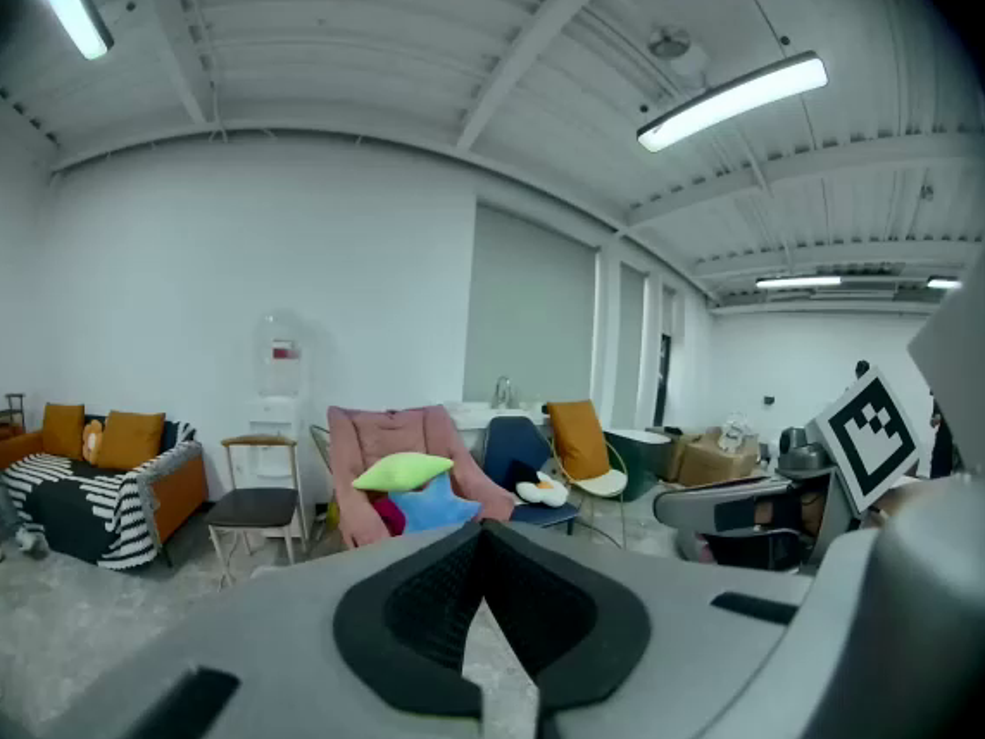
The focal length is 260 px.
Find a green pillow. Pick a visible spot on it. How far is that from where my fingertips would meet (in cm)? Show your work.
Where the fingertips would meet: at (492, 511), depth ≈ 11.0 cm
Green pillow: at (404, 470), depth ≈ 91.0 cm
Ahead = object depth - fingertip depth = 91.0 - 11.0 = 80.0 cm
Right of the fingertips ≈ -26.2 cm
Down from the fingertips ≈ 23.4 cm
Total distance = √(ahead² + right² + down²) = √(80.0² + (-26.2)² + 23.4²) = 87.4 cm
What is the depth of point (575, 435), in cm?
154.5
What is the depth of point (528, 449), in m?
1.495
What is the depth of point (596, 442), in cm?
157.5
